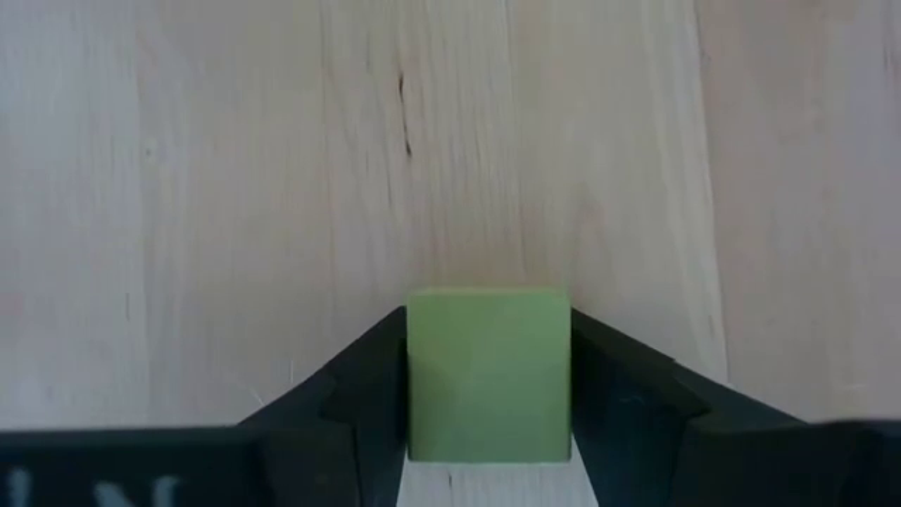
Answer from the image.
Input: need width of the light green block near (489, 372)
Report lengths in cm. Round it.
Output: 3 cm
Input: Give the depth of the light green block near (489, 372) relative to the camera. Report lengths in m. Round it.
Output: 0.08 m
